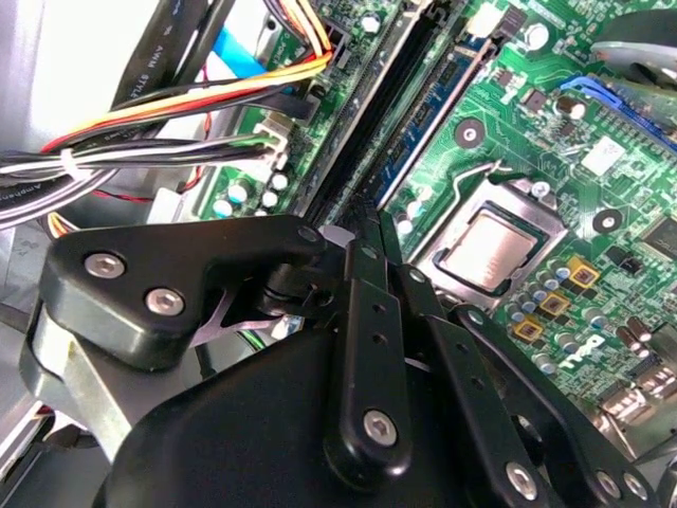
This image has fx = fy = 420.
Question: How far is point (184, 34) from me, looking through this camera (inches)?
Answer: Around 4.1 in.

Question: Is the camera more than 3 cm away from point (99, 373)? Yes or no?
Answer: Yes.

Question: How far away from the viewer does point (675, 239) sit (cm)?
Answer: Around 18.2 cm.

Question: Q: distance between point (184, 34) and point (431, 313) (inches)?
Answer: Around 3.8 in.

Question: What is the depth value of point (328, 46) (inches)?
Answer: Around 4.9 in.

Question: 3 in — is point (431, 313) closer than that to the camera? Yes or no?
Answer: No.

